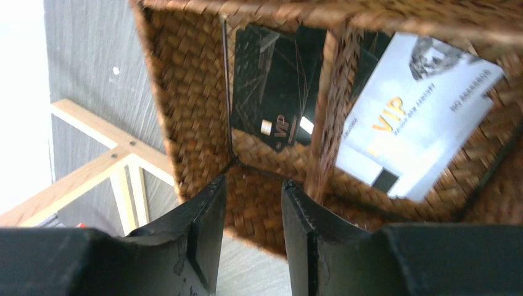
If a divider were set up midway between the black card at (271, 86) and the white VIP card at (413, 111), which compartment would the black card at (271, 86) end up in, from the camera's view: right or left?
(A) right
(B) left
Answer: (B) left
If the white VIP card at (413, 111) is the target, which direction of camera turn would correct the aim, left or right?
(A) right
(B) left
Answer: (A) right
